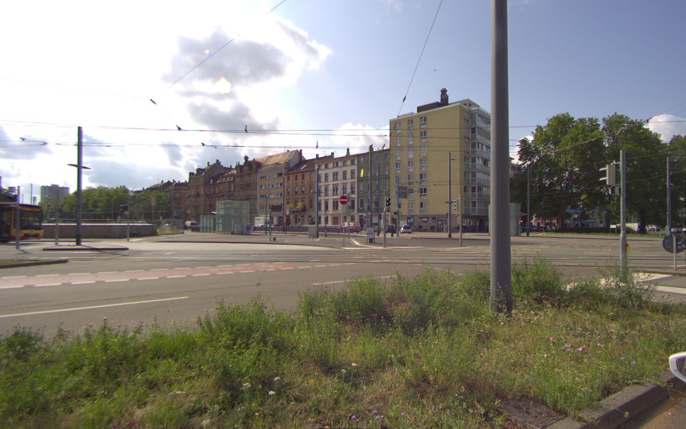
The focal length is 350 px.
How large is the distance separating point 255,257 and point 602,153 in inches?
2847

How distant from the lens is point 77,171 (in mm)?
21937

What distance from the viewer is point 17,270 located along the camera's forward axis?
10274 mm

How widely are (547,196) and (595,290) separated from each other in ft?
214

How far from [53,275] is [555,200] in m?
76.9

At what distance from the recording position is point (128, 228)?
3674cm

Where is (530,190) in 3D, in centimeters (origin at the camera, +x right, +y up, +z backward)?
(3101, 438, -5890)

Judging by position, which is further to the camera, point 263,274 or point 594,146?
point 594,146

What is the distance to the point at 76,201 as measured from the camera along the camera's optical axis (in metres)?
21.9

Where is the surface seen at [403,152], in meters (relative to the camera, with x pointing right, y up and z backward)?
(11.86, 12.68, -72.08)

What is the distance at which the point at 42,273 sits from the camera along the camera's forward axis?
9590mm

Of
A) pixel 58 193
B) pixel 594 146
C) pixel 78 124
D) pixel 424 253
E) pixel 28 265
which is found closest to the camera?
pixel 28 265

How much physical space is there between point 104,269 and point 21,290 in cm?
318

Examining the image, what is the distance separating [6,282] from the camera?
27.0ft

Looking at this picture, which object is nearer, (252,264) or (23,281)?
(23,281)

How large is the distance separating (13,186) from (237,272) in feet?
61.7

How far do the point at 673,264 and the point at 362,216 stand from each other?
57.6 meters

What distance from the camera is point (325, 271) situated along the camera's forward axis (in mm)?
10773

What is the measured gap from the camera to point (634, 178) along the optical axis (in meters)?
55.3

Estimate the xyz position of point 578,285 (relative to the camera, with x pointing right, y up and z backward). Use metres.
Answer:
(3.99, -1.13, -6.03)

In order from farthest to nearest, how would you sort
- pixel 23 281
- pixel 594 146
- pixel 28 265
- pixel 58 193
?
pixel 594 146
pixel 58 193
pixel 28 265
pixel 23 281

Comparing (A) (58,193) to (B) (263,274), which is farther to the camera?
(A) (58,193)

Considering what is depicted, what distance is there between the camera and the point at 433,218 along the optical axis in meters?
67.5
